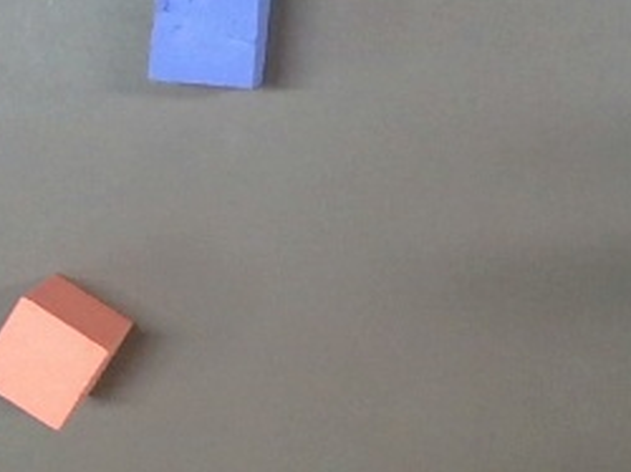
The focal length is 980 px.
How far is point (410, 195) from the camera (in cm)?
61.2
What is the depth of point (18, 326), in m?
0.566
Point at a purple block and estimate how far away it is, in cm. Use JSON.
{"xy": [208, 26], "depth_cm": 54.4}
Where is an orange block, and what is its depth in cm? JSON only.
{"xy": [54, 352], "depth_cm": 56.7}
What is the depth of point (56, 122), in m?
0.612
